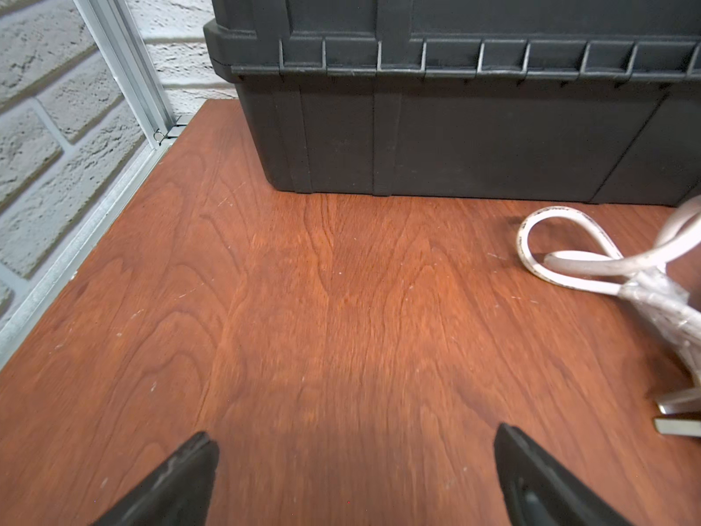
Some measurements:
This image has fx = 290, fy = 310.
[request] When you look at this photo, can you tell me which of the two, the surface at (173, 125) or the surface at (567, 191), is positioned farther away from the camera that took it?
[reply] surface at (173, 125)
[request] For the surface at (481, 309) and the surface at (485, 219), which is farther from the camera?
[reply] surface at (485, 219)
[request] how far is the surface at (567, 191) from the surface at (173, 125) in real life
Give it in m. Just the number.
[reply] 0.470
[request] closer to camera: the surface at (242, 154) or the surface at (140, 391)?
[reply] surface at (140, 391)
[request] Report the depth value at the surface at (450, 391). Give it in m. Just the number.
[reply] 0.159
